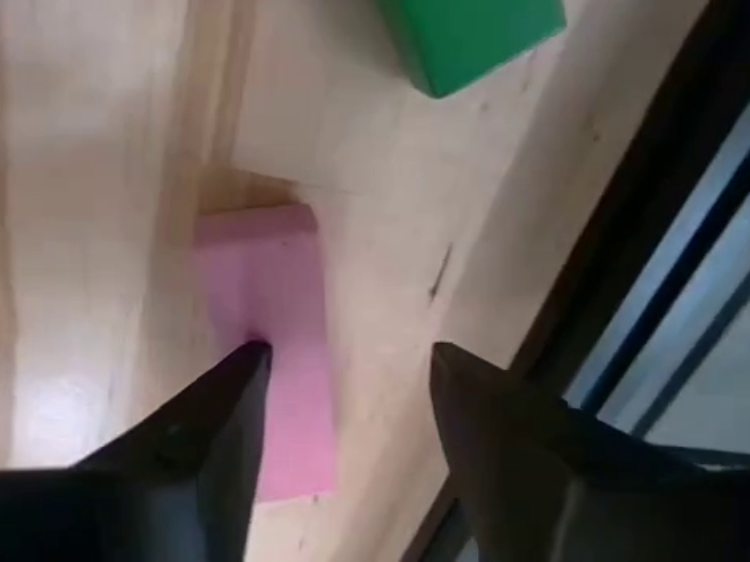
In the left-right direction, the green block at column 464, row 28 is displaced from the claw by 0.5 in right.
For the TCP to aim directly at the pink block at column 258, row 248, the required in-plane correction is 0.8 in left and 1.0 in up.
